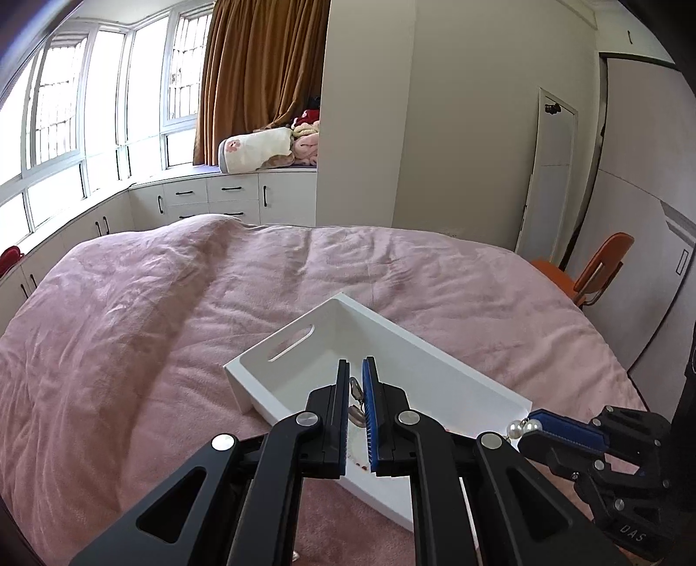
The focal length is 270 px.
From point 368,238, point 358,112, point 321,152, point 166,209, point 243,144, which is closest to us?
point 368,238

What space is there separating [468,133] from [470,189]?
1.010ft

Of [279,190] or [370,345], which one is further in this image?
[279,190]

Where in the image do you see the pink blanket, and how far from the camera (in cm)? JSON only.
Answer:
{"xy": [173, 304], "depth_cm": 40.2}

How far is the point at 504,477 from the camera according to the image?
0.050 m

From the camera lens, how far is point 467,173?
1192 mm

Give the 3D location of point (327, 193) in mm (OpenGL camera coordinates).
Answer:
(-110, 510, -1197)

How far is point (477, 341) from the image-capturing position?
43.5 centimetres

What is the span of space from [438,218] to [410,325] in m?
1.055

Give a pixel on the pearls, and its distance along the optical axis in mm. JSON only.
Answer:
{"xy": [516, 428], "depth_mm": 117}

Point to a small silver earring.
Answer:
[356, 399]

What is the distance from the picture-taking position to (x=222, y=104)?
1400 millimetres

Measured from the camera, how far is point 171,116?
60.92 inches

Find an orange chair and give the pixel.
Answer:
(600, 269)

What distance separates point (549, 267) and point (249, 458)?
1.495 metres

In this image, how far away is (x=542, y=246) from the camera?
4.707 feet

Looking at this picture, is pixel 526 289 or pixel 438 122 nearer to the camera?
pixel 526 289

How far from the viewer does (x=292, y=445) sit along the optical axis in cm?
6.8

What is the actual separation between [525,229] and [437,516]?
69.31 inches

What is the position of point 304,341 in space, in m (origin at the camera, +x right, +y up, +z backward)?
(-0.061, -0.055, -0.348)

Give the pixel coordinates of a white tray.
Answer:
(435, 346)

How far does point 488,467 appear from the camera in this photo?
55 mm
